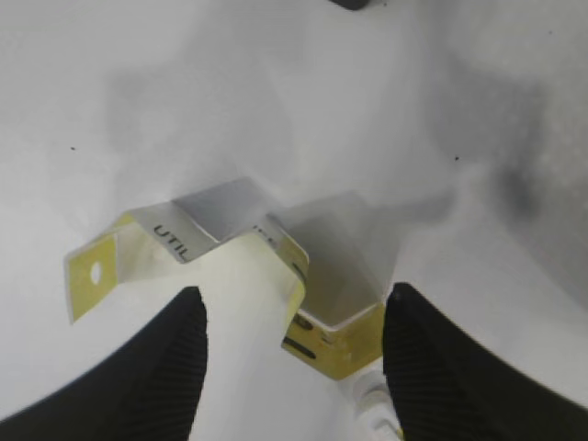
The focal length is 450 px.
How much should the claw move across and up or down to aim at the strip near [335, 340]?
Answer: Right by 16 mm, then down by 40 mm.
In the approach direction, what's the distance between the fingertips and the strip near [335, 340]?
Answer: 28 mm.
